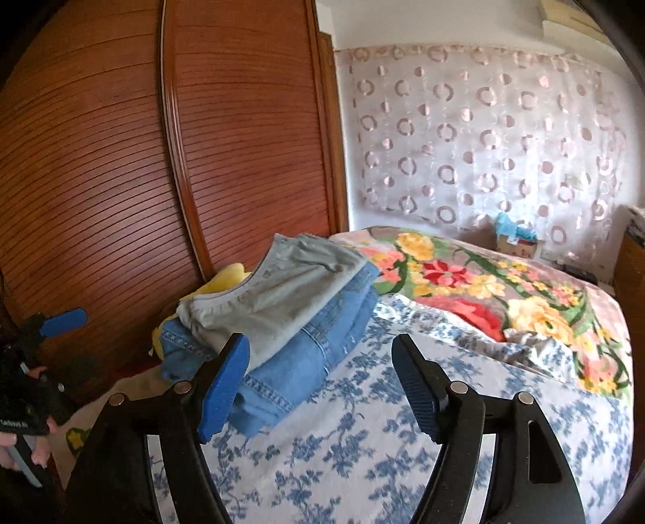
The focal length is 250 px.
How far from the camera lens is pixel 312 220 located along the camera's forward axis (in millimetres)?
1223

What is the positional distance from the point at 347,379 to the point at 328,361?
0.038 metres

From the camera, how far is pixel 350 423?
0.276 metres

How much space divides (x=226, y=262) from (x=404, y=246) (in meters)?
0.764

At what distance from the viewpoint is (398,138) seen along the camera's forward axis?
1.668m

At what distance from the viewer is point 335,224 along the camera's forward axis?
1.378m

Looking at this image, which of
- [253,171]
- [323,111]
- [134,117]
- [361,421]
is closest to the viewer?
[361,421]

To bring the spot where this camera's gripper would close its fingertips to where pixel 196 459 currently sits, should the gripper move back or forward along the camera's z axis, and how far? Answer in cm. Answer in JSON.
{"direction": "back", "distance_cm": 7.9}

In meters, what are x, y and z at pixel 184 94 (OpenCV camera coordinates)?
(-0.421, -0.580, 0.565)

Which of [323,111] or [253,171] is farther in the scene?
[323,111]

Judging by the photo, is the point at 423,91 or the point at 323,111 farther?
the point at 423,91

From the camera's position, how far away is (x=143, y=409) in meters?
0.065

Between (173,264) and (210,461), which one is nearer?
(210,461)

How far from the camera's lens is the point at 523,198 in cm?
126.0

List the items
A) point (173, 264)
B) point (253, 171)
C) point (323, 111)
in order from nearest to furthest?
1. point (173, 264)
2. point (253, 171)
3. point (323, 111)

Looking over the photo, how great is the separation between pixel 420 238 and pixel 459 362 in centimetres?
96.9

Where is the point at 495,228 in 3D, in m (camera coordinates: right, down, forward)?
(1.256, -0.368, 1.493)

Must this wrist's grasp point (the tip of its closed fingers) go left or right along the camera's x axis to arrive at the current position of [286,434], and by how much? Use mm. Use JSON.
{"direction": "left", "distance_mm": 41}

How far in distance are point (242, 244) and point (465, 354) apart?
846mm

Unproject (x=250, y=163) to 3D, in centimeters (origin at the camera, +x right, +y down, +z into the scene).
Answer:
(-25.5, -43.6, 87.0)

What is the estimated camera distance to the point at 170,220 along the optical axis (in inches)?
27.07

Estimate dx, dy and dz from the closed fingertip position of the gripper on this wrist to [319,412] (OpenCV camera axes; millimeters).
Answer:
(-1, 130, 165)

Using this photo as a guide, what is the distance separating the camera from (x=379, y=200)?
2064mm

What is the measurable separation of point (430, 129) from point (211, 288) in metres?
1.736

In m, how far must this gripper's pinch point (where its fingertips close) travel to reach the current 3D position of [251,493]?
0.221

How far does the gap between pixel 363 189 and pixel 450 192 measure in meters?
0.765

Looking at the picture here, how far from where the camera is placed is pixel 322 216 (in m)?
1.274
